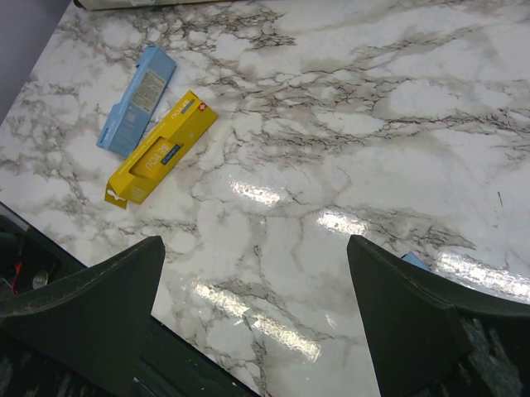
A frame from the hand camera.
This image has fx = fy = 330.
Operator: Moving sideways, through which edge could the loose yellow carton near (161, 149) leave the frame only after the longer trip: right or left?
Robot: right
Operator: If a hand at the photo's centre reaches for the light blue carton near (137, 99), does it go left or right?
Robot: left
Operator: Does dragging the loose yellow carton near (161, 149) rightward take it away from the middle of the image?
Robot: no
